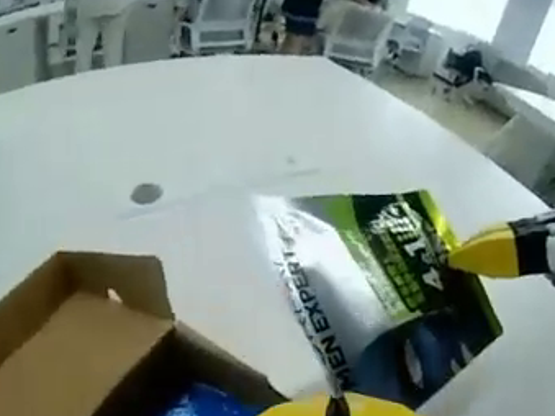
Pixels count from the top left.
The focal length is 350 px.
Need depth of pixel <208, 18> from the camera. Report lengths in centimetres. Approx. 245.1 cm
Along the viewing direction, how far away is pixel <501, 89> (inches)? Approx. 71.2 in
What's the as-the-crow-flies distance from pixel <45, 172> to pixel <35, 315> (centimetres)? Approx. 26.3 cm
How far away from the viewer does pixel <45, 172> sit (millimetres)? Approx. 414 mm
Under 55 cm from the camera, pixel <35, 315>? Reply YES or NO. YES
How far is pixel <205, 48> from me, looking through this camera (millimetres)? Approx. 2562 mm
